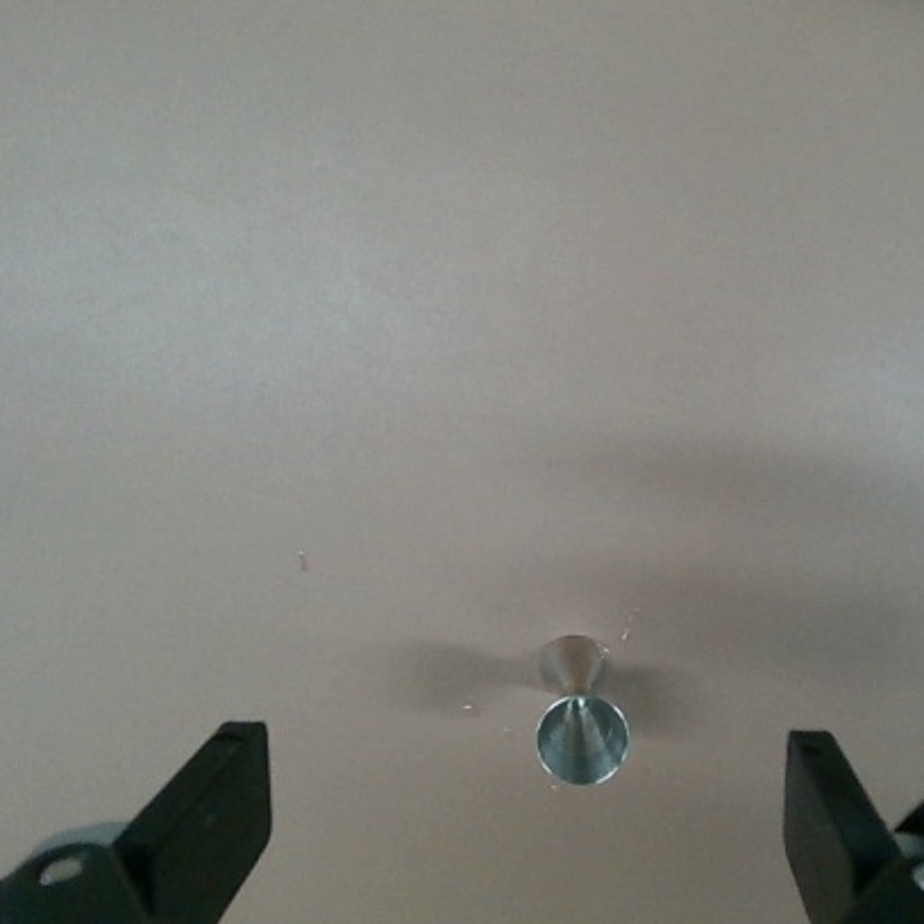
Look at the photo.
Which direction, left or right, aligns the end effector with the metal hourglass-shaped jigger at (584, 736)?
right
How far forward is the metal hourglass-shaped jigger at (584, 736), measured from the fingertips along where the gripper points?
296 mm
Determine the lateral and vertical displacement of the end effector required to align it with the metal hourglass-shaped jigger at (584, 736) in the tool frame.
right 10 mm / down 122 mm
